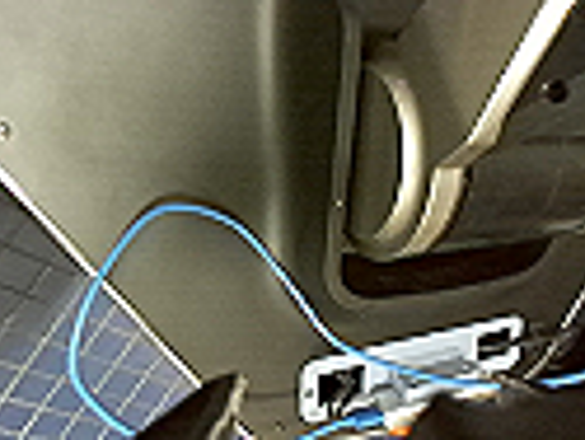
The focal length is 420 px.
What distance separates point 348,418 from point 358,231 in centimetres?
15.2

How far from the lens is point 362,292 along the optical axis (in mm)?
293

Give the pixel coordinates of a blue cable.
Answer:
(133, 231)

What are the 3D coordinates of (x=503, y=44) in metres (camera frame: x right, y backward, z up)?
(0.080, -0.158, 0.066)

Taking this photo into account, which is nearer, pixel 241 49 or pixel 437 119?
pixel 437 119

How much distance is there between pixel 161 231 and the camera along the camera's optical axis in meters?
0.252

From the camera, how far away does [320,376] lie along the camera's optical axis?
0.318 m

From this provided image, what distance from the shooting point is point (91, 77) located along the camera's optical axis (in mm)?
223

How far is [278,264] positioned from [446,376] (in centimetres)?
17.6

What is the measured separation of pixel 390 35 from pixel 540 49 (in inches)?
6.64

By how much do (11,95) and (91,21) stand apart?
5.5 centimetres

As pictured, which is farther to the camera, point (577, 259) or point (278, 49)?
point (577, 259)

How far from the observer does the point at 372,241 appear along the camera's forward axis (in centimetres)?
24.5

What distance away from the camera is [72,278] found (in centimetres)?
56.1

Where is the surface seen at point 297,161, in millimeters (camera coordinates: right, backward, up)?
(3, -260, 36)

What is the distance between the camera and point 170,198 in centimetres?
25.0

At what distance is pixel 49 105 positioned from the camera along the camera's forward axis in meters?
0.219

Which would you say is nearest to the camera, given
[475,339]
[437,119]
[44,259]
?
[437,119]
